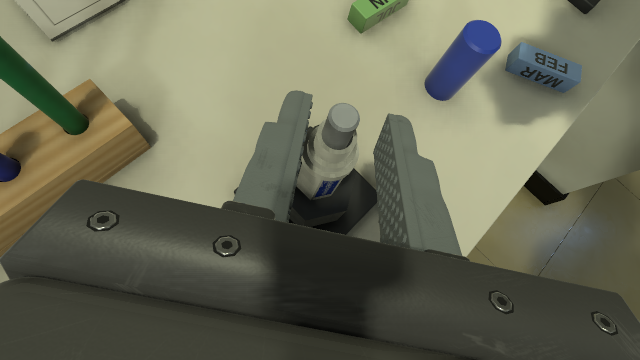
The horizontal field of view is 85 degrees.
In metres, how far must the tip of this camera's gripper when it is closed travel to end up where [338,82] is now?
0.165

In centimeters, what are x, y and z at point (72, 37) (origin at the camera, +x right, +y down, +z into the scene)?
(-19.8, -11.4, 28.1)

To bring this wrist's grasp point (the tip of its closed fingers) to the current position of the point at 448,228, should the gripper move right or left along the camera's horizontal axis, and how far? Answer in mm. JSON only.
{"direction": "right", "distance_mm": 25}

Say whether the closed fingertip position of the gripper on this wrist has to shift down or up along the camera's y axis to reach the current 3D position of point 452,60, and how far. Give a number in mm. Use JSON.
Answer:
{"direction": "up", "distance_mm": 68}

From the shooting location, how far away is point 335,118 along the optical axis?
0.145m

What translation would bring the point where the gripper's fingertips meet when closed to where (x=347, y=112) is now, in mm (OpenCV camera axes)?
(1, -4, -4)

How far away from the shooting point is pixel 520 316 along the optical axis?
0.206 feet

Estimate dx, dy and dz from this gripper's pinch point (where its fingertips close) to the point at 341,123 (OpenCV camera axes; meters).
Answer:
(-0.002, 0.001, -0.006)

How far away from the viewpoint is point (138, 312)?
0.048 meters

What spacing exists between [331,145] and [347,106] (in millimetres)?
21

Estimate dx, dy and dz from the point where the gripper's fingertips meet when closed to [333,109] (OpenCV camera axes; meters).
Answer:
(-0.005, -0.005, -0.005)

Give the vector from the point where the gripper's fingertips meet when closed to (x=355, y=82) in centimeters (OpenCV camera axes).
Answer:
(2.0, -6.1, 15.6)

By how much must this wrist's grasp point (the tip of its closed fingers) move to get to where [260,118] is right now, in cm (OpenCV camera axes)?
(-5.9, -2.6, 13.3)

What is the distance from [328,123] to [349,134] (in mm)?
10

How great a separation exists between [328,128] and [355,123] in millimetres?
12

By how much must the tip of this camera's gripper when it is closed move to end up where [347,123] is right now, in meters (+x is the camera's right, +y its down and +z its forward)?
(0.001, 0.001, -0.006)

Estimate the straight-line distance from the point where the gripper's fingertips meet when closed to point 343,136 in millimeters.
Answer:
6

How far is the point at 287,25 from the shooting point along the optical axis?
0.314 meters

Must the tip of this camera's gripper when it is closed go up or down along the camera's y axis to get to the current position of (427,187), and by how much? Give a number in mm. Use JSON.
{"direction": "down", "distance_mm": 26}

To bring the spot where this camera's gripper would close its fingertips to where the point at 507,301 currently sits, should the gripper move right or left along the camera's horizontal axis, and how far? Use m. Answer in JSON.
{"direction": "right", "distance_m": 0.024}
